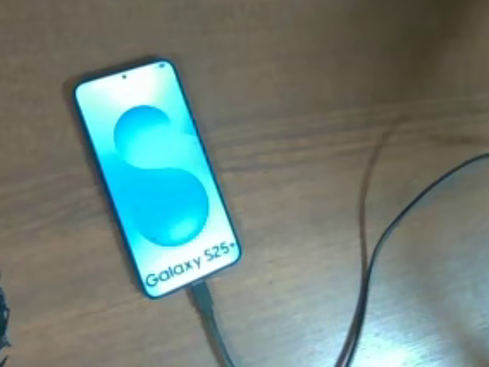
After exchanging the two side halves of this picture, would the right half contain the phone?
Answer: yes
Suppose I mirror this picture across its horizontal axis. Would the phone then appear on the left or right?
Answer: left
